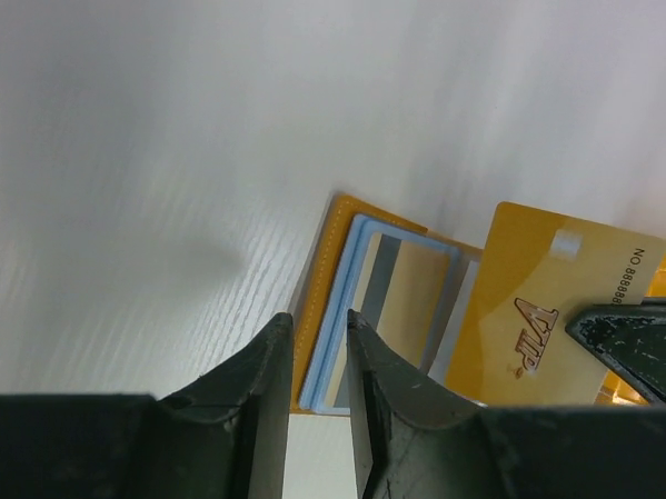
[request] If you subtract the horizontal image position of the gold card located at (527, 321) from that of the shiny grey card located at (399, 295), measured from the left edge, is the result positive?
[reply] no
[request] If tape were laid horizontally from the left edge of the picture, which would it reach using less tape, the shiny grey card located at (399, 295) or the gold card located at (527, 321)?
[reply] the shiny grey card
